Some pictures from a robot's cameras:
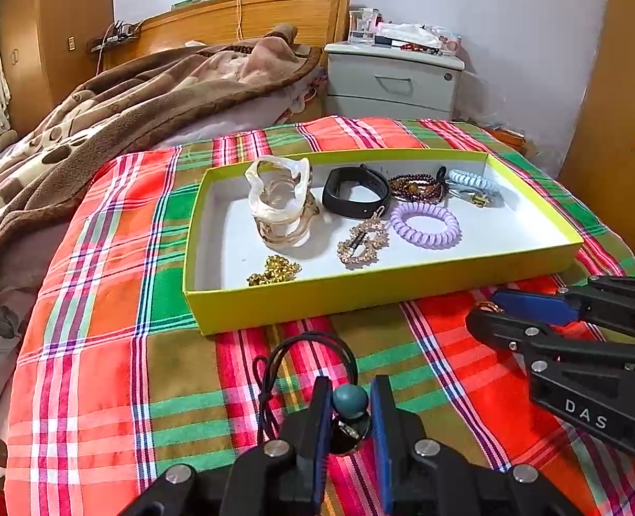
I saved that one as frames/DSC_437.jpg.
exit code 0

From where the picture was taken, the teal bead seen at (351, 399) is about 9.9 cm away.
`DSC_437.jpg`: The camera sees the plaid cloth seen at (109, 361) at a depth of 15.4 cm.
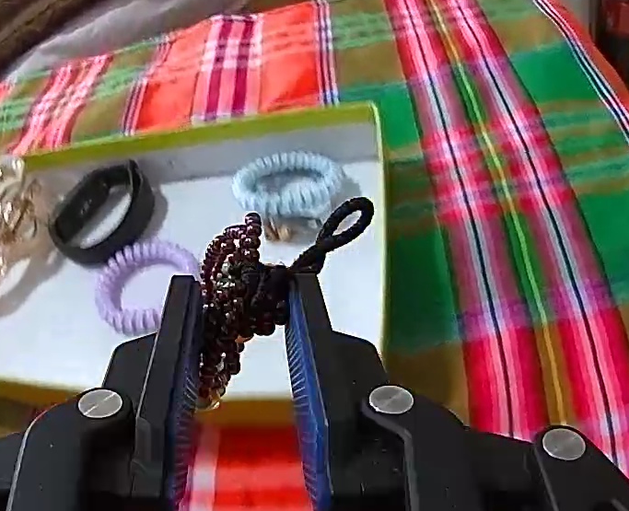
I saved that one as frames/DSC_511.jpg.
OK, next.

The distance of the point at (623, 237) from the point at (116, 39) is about 58.1 cm.
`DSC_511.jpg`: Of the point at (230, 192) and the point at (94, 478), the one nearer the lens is the point at (94, 478).
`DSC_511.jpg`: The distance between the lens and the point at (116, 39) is 60.0 cm.
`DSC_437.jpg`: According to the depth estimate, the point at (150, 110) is 50.0 cm from the camera.
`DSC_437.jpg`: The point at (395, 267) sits 16.2 cm from the camera.
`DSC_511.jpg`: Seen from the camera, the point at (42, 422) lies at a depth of 7.4 cm.
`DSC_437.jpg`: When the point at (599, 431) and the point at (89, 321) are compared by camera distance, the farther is the point at (89, 321).
